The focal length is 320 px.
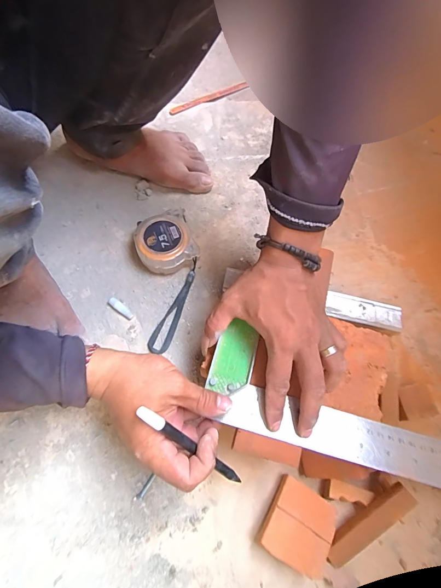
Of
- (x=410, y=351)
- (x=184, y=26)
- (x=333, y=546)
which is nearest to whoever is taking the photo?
(x=184, y=26)

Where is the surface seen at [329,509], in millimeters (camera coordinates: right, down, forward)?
(108, 214, 316)

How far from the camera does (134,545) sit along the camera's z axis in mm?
312

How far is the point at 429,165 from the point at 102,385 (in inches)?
23.27

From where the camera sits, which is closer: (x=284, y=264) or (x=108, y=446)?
(x=284, y=264)

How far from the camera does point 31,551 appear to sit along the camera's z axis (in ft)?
1.011

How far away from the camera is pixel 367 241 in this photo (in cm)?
45.9

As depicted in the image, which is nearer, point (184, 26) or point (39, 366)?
point (39, 366)

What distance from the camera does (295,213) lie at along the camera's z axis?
0.868ft

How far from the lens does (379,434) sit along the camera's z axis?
0.300m

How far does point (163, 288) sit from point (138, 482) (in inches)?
8.75

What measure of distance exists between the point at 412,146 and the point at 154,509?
2.099ft

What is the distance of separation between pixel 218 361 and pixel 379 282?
0.264 metres

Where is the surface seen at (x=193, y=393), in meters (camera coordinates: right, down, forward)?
(-0.023, 0.086, 0.274)

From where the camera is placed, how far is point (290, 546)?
0.297m

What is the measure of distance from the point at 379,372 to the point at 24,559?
15.69 inches

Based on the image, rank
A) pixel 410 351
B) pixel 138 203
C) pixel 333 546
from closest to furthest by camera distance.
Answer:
pixel 333 546, pixel 410 351, pixel 138 203

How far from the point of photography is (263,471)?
343mm

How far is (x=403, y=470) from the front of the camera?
0.290 m

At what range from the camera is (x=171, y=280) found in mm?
425

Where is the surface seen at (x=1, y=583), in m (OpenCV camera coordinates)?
(-0.206, 0.272, 0.299)

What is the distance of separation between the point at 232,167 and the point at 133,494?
455 mm

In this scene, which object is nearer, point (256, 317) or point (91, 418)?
point (256, 317)
